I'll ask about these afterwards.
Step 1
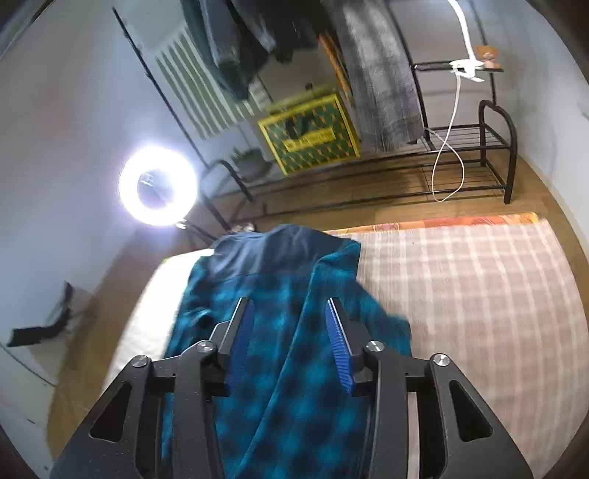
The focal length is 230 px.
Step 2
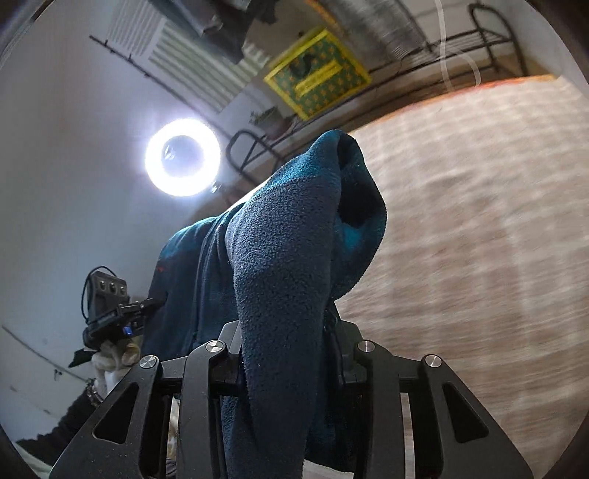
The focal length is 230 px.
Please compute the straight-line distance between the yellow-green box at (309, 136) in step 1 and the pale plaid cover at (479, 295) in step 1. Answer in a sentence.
The distance of the yellow-green box at (309, 136) in step 1 from the pale plaid cover at (479, 295) in step 1 is about 764 mm.

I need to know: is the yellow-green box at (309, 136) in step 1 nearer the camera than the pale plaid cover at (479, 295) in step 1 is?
No.

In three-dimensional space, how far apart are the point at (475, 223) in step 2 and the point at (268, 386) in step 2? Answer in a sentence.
As the crow flies, the point at (475, 223) in step 2 to the point at (268, 386) in step 2 is 217 mm.

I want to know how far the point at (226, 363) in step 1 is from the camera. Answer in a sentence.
In camera coordinates, the point at (226, 363) in step 1 has a depth of 69 mm.

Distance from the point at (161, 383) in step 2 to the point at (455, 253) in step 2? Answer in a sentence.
The distance from the point at (455, 253) in step 2 to the point at (161, 383) in step 2 is 229 mm.

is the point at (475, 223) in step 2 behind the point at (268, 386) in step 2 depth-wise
Yes.

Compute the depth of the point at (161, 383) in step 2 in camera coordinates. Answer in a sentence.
Along the camera's viewing axis, the point at (161, 383) in step 2 is 64 mm out.

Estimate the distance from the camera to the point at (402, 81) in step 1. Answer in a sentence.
The photo places the point at (402, 81) in step 1 at a depth of 499 mm.

